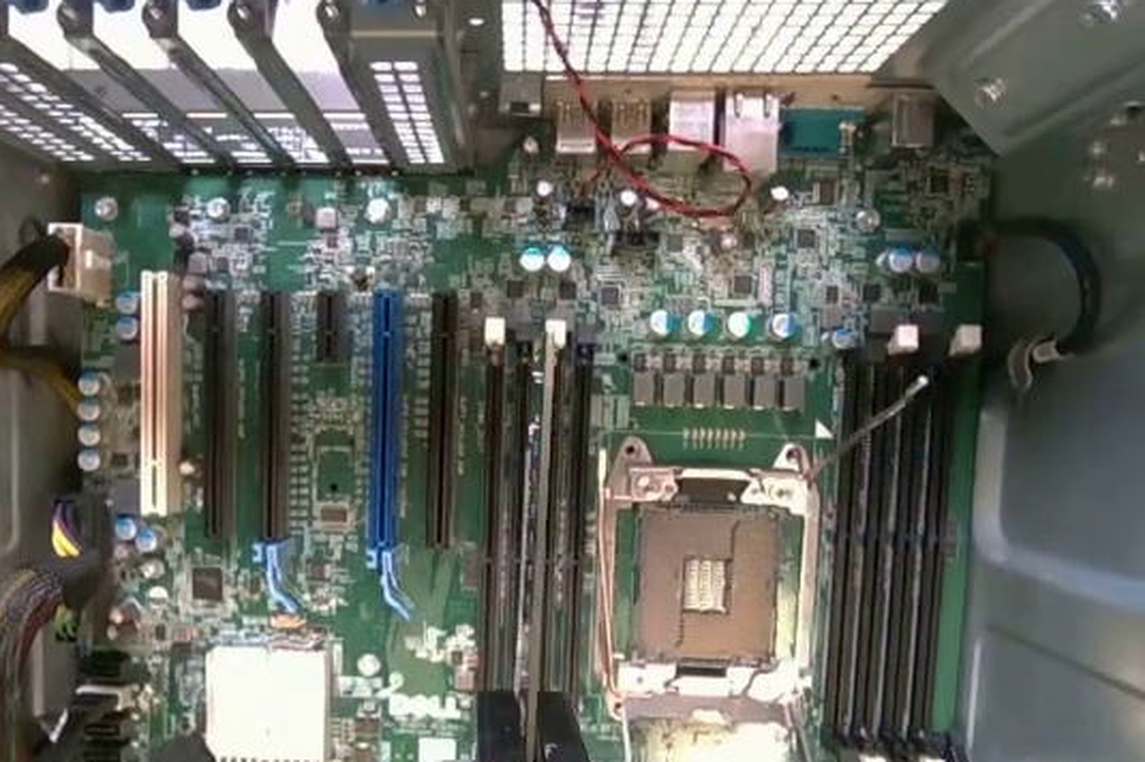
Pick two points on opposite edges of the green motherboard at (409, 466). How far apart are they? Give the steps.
Physical span ~ 31.4 cm
Edge pixels: (87, 460), (971, 478)
Span in the image = sqrt((971 - 87)**2 + (478 - 460)**2) = 884 px
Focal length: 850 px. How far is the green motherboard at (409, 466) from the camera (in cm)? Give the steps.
Depth = focal length * physical span / span in the image = 850 * 31.4 / 884 = 30.2 cm
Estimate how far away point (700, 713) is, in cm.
29.9
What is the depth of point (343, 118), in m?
0.25
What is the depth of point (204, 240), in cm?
30.6
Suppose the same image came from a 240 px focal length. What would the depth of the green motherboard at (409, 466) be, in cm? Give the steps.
Depth = focal length * physical span / span in the image = 240 * 31.4 / 884 = 8.5 cm
